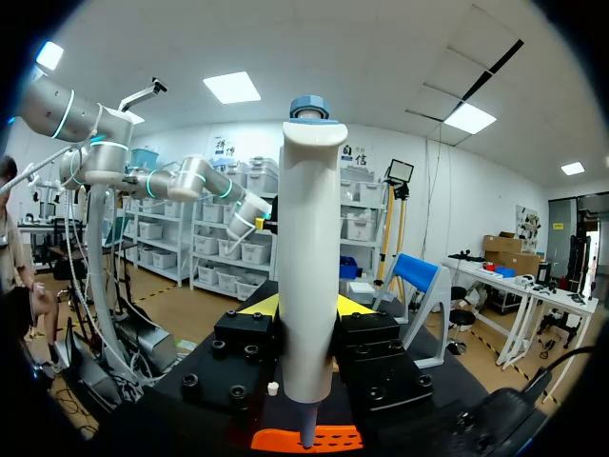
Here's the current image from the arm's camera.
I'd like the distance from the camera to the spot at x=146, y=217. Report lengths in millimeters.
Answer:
2782 mm
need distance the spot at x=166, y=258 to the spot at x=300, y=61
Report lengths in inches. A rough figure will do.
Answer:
126 in
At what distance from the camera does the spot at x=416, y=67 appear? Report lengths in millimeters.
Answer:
1252 mm
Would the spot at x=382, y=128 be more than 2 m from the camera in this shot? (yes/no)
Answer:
yes
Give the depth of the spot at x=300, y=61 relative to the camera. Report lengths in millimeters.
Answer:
1501 mm
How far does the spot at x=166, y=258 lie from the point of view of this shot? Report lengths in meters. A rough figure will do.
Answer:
2.53 m
